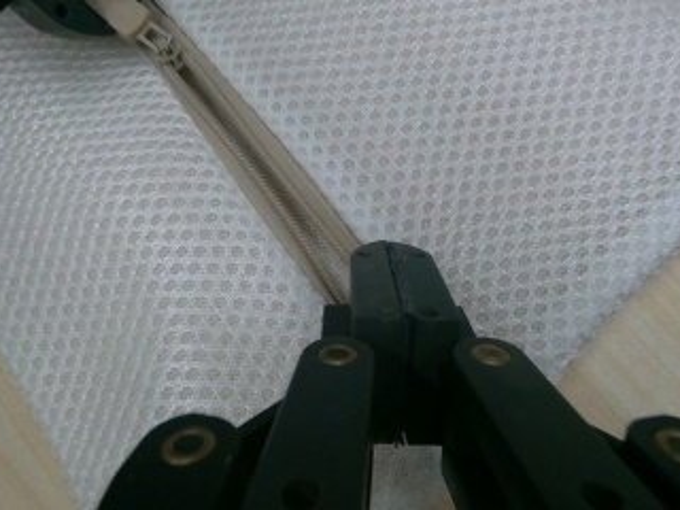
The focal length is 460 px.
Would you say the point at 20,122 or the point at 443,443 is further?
the point at 20,122

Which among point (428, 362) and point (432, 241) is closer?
point (428, 362)

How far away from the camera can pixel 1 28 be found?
14.0 cm

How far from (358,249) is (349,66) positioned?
2.36 inches

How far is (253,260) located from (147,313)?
1.10 inches

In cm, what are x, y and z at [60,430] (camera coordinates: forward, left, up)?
(11.3, 6.8, -4.3)

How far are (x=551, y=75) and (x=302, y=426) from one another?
0.369 ft

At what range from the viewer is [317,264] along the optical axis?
102 mm

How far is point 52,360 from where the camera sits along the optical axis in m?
0.117

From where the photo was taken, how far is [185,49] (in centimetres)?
13.3

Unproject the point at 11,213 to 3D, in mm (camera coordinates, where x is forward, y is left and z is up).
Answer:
(127, 90, 11)

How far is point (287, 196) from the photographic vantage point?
10.7 cm

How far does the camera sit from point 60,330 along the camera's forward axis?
118 millimetres

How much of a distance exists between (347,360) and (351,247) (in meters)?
0.043

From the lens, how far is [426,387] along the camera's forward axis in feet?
0.234

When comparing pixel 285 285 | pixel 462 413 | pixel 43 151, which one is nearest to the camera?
pixel 462 413

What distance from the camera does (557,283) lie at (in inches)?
4.25

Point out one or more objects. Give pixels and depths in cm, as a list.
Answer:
- slider [160, 43]: 13.3 cm
- zipper tape [262, 179]: 10.8 cm
